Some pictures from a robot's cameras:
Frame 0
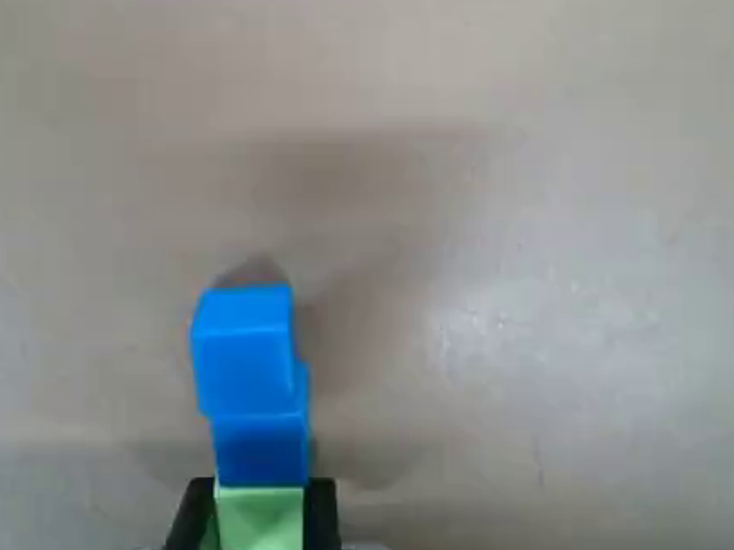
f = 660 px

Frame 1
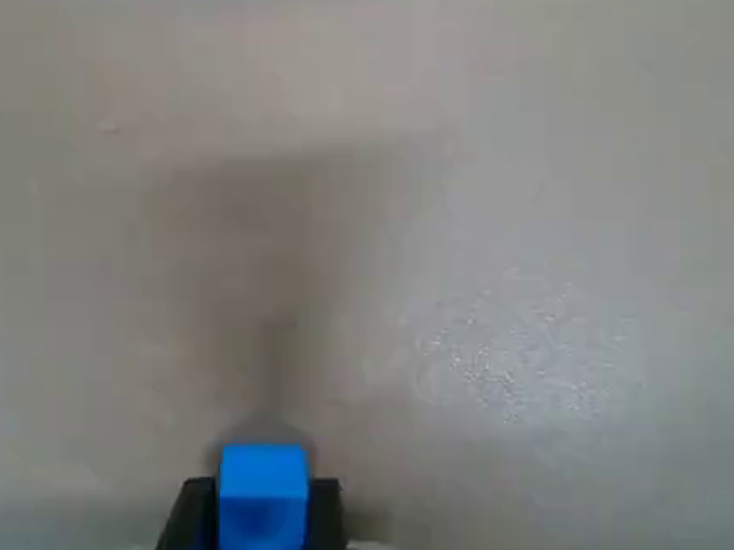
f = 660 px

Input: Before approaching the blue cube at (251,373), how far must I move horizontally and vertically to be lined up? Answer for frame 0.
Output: Left by 0.0 inches, then up by 1.6 inches.
